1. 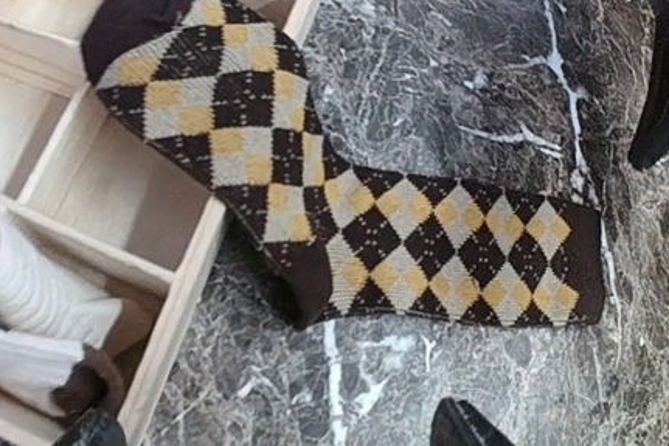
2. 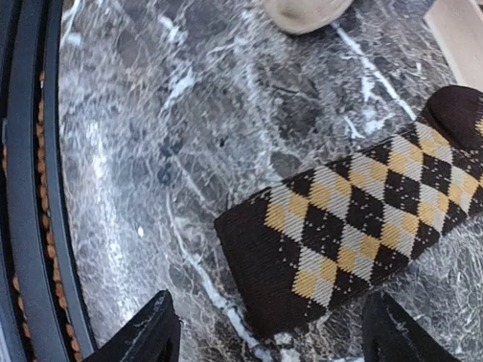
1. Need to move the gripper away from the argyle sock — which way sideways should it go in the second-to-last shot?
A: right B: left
A
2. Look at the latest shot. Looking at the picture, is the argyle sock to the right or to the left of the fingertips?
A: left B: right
B
